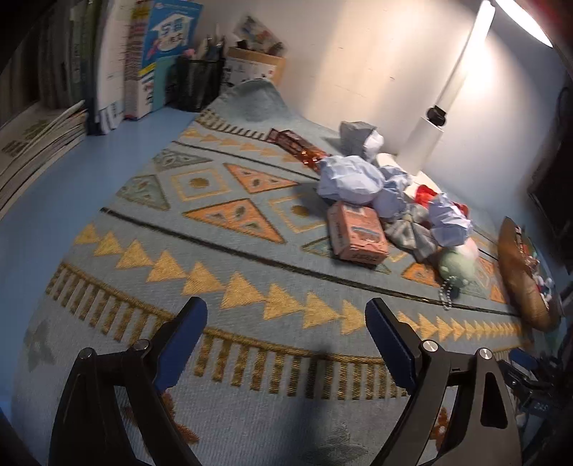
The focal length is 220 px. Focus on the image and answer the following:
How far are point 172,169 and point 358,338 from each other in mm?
229

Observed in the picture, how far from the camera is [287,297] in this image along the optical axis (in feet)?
0.478

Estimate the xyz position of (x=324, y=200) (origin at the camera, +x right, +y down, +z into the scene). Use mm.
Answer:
(42, -42, 227)

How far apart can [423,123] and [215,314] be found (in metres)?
0.384

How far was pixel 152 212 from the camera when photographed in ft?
0.519

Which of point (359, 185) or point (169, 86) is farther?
point (169, 86)

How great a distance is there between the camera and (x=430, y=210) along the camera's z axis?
0.212 metres

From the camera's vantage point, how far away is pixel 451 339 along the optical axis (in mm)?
152

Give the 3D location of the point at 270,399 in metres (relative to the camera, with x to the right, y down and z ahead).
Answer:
(-0.008, 0.089, 0.099)

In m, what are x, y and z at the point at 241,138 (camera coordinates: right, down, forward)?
(-0.058, -0.136, 0.273)

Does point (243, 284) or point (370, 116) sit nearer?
point (243, 284)

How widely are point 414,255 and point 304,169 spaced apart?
0.165 metres

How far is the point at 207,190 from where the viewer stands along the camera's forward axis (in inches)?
7.54

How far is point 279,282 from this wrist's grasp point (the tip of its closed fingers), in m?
0.022

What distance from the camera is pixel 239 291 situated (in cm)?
13.9

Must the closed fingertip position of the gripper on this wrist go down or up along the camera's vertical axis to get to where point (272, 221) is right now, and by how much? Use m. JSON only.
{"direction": "up", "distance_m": 0.050}

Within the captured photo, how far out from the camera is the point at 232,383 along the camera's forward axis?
3.96 inches

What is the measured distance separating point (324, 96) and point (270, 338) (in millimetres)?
395

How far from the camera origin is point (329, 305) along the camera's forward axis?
0.490 feet

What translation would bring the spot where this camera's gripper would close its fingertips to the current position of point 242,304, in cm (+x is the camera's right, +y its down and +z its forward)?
(-2.6, 0.6, 0.4)

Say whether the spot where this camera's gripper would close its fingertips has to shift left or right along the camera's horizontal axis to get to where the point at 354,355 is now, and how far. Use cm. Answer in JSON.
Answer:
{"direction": "right", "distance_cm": 4.8}

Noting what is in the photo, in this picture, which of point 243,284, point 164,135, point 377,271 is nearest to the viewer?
point 243,284

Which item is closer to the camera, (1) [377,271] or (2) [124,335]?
(2) [124,335]

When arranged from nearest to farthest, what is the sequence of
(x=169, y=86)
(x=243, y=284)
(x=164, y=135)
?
1. (x=243, y=284)
2. (x=164, y=135)
3. (x=169, y=86)

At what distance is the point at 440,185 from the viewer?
40.0 cm

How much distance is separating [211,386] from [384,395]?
11.3 cm
